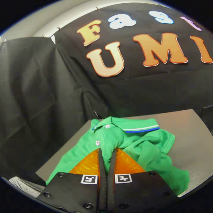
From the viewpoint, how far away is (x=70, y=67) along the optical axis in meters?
0.89

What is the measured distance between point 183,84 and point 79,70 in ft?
3.16

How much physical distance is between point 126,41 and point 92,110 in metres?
0.87

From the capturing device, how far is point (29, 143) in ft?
1.83

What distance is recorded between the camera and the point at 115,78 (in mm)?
823

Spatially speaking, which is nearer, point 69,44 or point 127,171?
point 127,171

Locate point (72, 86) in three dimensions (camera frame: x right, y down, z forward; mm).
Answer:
(-339, -234, 924)

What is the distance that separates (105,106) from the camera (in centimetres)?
103.5

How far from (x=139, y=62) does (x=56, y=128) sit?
37.68 inches

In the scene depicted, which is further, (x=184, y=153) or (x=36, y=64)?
(x=36, y=64)

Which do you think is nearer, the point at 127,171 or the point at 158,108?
the point at 127,171

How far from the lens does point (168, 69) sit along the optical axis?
22.68 inches

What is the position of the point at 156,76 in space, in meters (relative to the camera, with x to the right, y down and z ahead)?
(0.381, -0.274, 0.650)

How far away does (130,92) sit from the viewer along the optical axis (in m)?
0.82

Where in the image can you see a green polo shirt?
(140,145)

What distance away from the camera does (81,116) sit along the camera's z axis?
98.1cm

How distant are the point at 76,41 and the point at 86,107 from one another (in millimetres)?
842

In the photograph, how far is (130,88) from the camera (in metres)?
0.80
